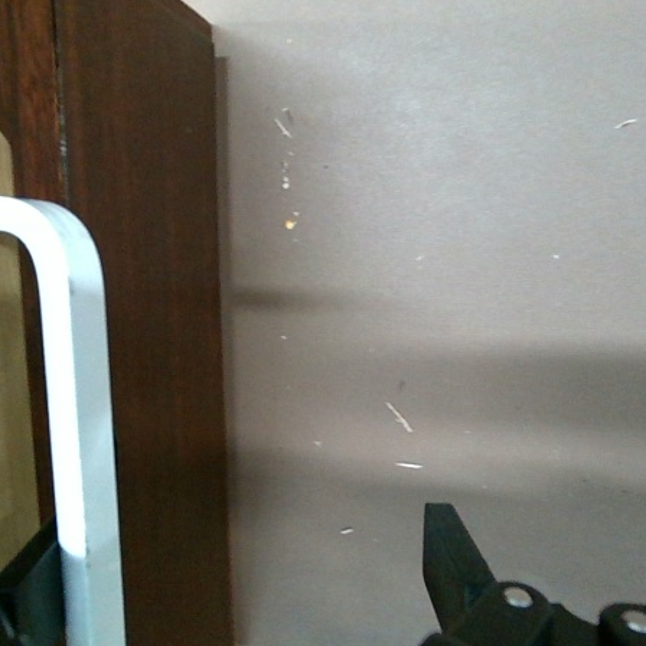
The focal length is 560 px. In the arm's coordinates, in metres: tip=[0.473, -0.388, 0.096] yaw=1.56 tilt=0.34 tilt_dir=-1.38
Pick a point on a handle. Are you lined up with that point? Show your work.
Handle: pixel (75, 416)
Where the gripper would land: (347, 405)
Gap right in the picture ~ -0.021 m
Gap up in the picture ~ 0.046 m
Picture right, in the arm's axes = (cos(yaw), sin(yaw)) = (cos(1.56), sin(1.56)) = (0.011, 1.000)
Picture up, in the arm's axes = (-sin(yaw), cos(yaw)) = (-1.000, 0.011)
Move = gap right * picture right + gap up * picture up = -0.021 * (0.011, 1.000) + 0.046 * (-1.000, 0.011) = (-0.046, -0.020) m
New position = tip + move = (0.473, -0.388) + (-0.046, -0.020) = (0.427, -0.408) m
Length of the move = sqrt((-0.046)**2 + (-0.020)**2) = 0.050 m
Lined up (within 0.02 m)? 0.050 >= 0.02, so no
